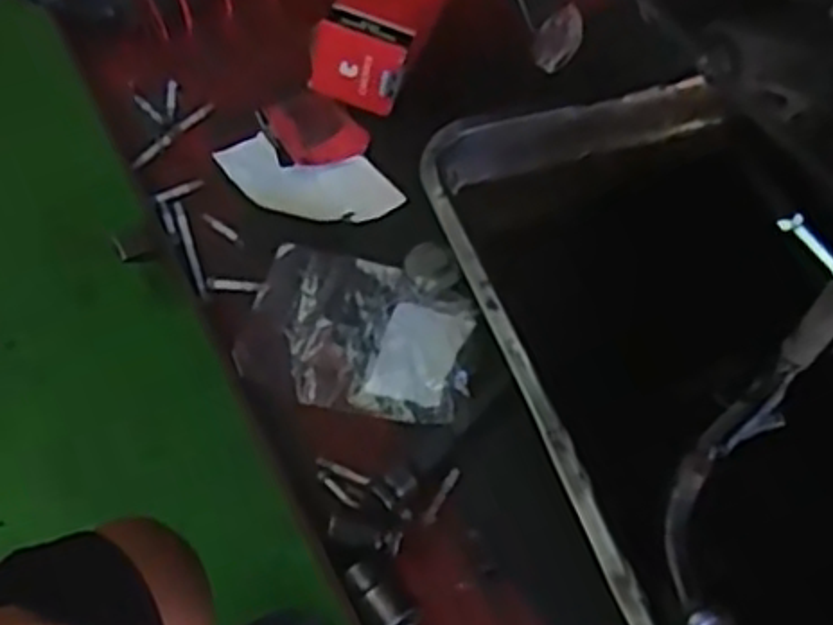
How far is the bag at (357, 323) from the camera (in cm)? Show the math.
Edges: (236, 339), (474, 339)
True size ≈ 14.9 cm
Size in pixels = 474 − 236 = 238 px
Focal length ≈ 1050 px
Depth = focal length × true size / size in pixels = 1050 × 14.9 / 238 = 65.7 cm
